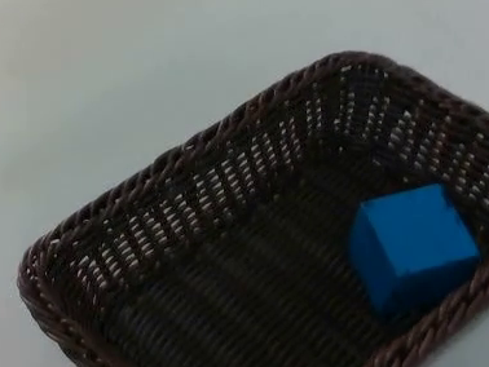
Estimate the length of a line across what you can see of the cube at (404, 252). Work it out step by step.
Real span ≈ 6.7 cm
Endpoints: (358, 275), (464, 223)
Span in pixels = √((464 - 358)² + (275 - 223)²) = 118 px
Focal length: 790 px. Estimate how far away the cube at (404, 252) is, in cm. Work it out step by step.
Distance = focal length · real span / span in pixels = 790 · 6.7 / 118 = 44.9 cm
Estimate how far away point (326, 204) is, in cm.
53.0
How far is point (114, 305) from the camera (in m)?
0.486
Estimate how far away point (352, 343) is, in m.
0.463
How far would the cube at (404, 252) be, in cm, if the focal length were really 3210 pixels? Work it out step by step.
Distance = focal length · real span / span in pixels = 3210 · 6.7 / 118 = 182.3 cm
